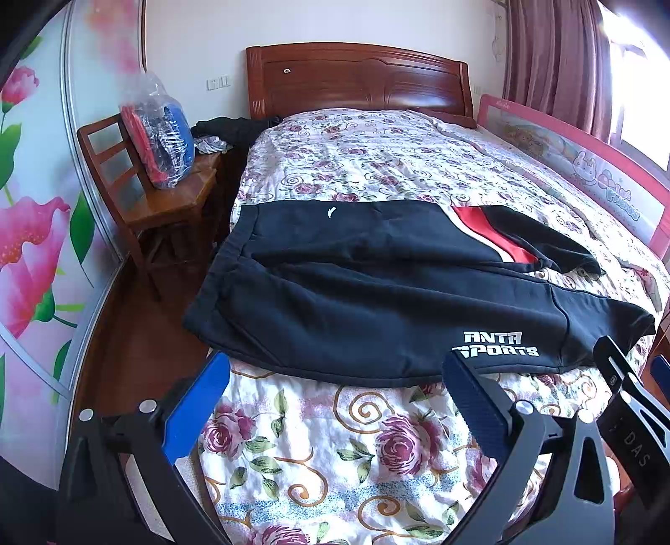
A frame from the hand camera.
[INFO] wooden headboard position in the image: (360, 80)
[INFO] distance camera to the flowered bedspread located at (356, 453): 20.5 centimeters.
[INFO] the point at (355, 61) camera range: 134.7 centimeters.
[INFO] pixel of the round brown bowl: Round brown bowl not visible.
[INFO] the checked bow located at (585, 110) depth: No checked bow visible.
